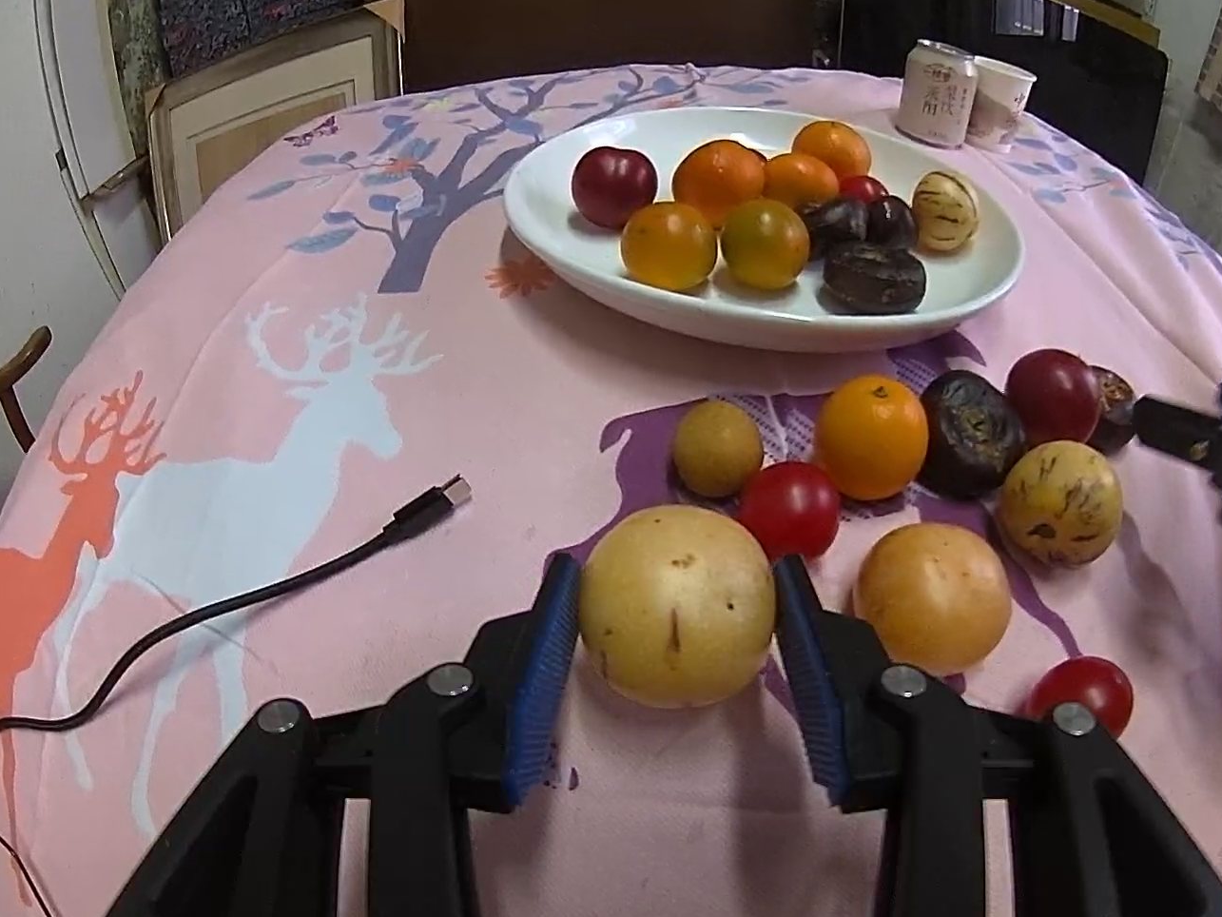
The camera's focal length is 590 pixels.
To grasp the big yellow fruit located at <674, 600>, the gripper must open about 3.8 cm.
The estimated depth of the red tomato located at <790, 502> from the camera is 15.0 cm.
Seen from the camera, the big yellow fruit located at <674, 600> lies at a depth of 10.3 cm.
